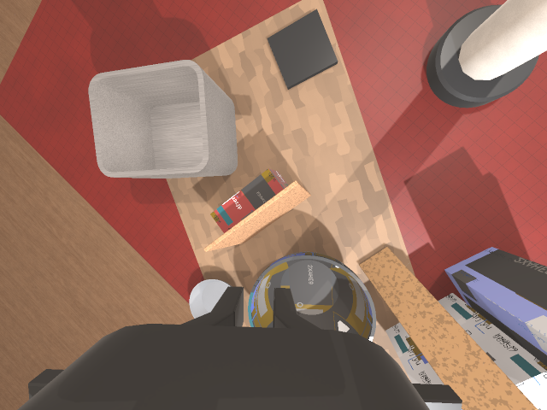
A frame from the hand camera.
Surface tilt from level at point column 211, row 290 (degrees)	0
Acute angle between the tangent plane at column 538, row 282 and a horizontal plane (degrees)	90
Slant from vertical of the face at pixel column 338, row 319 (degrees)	31
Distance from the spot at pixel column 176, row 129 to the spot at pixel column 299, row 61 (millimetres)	181
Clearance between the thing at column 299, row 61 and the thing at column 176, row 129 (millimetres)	70
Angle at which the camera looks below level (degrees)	78
